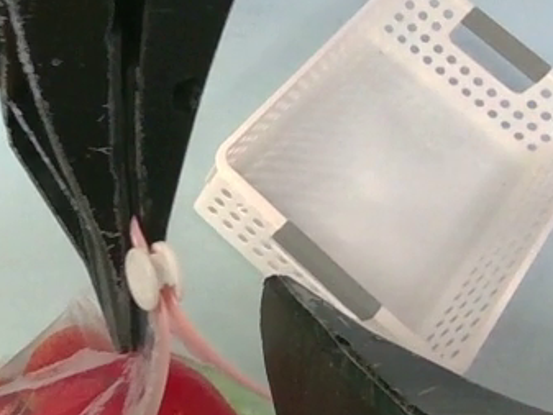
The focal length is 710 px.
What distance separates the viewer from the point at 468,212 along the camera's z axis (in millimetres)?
649

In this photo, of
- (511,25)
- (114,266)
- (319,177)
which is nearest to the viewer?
(114,266)

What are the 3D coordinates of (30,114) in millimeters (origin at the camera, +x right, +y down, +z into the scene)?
(-67, -26, 185)

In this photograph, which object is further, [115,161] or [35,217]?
[35,217]

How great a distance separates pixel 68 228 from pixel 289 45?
0.478 metres

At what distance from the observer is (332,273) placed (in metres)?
0.471

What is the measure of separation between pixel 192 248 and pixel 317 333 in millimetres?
419

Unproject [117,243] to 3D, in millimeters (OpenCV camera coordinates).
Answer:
(-41, 9, 179)

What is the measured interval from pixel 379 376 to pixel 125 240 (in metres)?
0.098

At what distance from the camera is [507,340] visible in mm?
611

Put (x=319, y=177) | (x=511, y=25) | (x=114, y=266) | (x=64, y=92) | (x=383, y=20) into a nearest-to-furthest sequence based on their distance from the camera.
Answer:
(x=64, y=92)
(x=114, y=266)
(x=319, y=177)
(x=383, y=20)
(x=511, y=25)

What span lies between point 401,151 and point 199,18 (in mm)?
513

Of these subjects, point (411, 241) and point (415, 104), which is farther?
point (415, 104)

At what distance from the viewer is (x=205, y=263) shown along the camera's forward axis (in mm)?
526

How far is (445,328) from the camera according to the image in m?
0.546

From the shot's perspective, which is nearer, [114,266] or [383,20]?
[114,266]

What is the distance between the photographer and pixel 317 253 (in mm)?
472

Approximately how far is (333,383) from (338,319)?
0.066ft

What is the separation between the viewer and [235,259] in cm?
53.8

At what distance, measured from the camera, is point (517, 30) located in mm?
789

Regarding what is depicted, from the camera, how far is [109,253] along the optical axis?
0.590ft

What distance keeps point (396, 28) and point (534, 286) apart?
0.251 meters

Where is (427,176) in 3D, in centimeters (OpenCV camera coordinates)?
(12.4, -2.7, 64.9)
